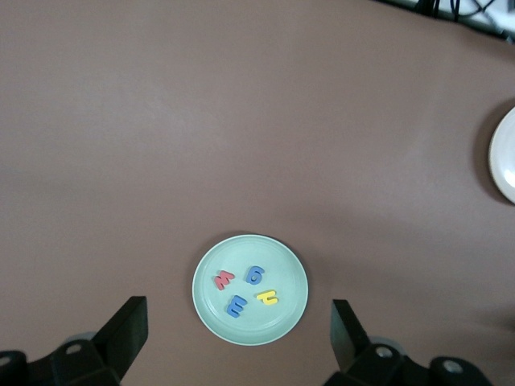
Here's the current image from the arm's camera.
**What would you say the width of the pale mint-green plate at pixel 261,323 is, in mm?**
199 mm.

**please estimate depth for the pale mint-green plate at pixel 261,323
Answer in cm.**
56.2 cm.

